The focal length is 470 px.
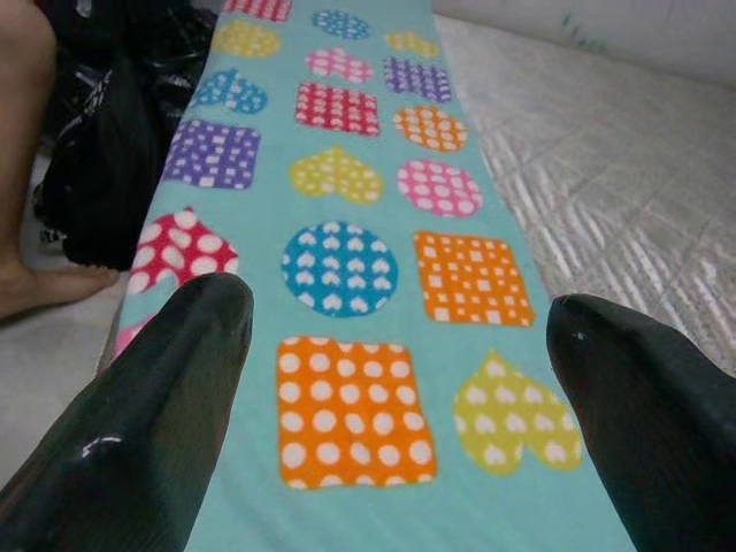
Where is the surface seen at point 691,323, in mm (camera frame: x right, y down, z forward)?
(407, 59, 596)

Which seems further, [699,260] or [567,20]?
[567,20]

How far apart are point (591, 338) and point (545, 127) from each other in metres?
0.91

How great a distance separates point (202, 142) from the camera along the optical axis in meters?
0.60

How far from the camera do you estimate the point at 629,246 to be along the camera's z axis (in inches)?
26.91

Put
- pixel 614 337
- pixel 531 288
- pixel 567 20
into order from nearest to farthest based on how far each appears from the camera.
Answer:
pixel 614 337 < pixel 531 288 < pixel 567 20

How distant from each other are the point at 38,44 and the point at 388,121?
1.566 feet

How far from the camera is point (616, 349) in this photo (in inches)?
2.98

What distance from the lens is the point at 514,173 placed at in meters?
0.74

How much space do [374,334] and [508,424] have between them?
0.15 meters

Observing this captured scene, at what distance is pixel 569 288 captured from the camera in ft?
1.92

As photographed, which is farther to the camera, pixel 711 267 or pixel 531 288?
pixel 711 267

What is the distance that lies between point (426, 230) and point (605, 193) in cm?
37.4

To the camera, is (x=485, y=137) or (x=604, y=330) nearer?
(x=604, y=330)

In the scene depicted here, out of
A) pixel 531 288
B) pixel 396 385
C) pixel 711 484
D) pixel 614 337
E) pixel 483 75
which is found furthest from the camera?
pixel 483 75

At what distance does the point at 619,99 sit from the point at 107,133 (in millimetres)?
1078

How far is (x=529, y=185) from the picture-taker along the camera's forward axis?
72.8cm

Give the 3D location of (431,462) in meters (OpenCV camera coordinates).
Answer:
(0.049, 0.155, 0.391)

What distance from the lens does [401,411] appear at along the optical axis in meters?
0.42

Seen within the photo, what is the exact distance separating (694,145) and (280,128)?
2.977 ft

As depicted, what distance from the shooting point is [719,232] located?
778 millimetres

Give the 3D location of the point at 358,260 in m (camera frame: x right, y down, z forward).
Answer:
(-0.017, -0.019, 0.527)

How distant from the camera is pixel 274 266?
49.3 cm
